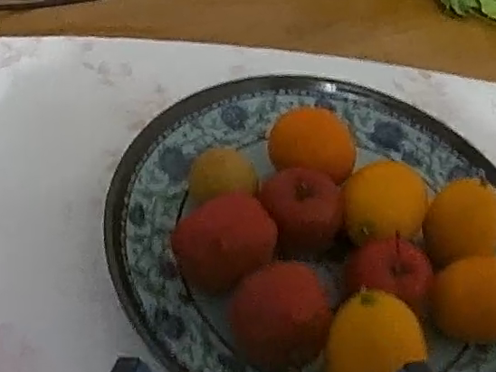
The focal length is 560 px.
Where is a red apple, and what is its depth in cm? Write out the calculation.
Location: (299, 196)
Edges: (288, 168), (323, 252)
Span in the image = sqrt((323 - 288)^2 + (252 - 168)^2) = 91 px
Physical span: about 3.1 cm
Depth = focal length * physical span / span in the image = 560 * 3.1 / 91 = 19.1 cm
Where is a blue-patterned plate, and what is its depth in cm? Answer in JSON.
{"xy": [183, 323], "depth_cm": 17.4}
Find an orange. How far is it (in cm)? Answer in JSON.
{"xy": [374, 339], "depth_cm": 15.3}
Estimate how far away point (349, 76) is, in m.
0.30
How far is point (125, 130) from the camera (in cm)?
24.2
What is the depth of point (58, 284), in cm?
18.3
